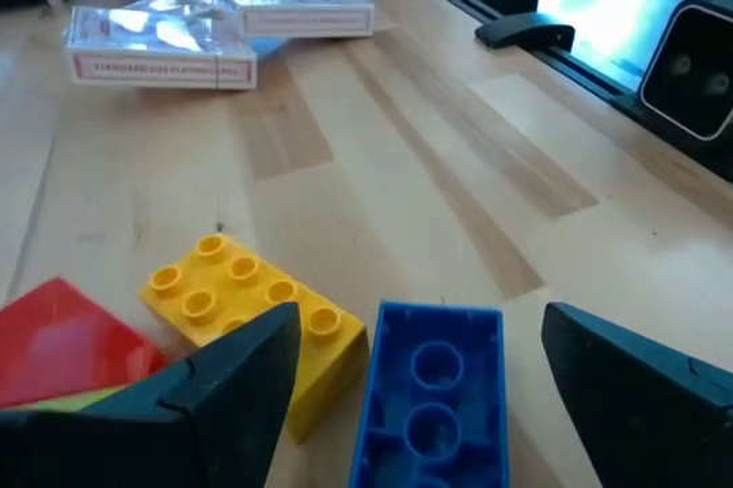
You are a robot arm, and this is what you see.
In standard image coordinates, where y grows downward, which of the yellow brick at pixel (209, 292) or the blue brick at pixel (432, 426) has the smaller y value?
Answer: The yellow brick.
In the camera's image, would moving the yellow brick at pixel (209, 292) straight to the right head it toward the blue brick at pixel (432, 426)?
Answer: Yes.
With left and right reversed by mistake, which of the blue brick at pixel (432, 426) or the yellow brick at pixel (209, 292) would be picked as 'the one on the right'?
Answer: The yellow brick.
